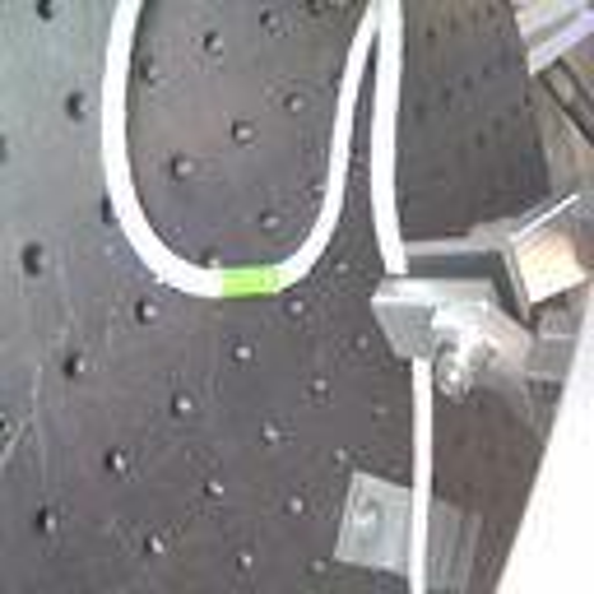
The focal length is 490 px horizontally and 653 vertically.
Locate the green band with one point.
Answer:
(248,285)

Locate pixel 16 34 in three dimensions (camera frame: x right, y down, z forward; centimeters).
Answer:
(-7.5, -5.3, 11.2)

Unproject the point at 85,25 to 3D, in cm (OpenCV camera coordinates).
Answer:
(-6.0, -5.8, 12.4)

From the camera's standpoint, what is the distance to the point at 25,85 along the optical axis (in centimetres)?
11.5

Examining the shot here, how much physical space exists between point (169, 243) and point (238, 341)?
3.4cm

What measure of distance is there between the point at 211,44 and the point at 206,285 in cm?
6.3

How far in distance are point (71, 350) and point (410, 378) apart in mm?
144

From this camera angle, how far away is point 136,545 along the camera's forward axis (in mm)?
136

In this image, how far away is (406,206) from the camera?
21.0cm

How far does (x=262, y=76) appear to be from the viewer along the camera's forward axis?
6.39 inches

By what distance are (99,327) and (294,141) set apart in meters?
0.084

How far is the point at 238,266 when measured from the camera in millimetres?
158

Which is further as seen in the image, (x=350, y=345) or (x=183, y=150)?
(x=350, y=345)

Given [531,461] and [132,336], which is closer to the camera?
[132,336]

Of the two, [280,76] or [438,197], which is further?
[438,197]

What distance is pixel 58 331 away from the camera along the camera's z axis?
4.81 inches

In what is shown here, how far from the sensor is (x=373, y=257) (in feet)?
0.645

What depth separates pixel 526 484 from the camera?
0.292 metres
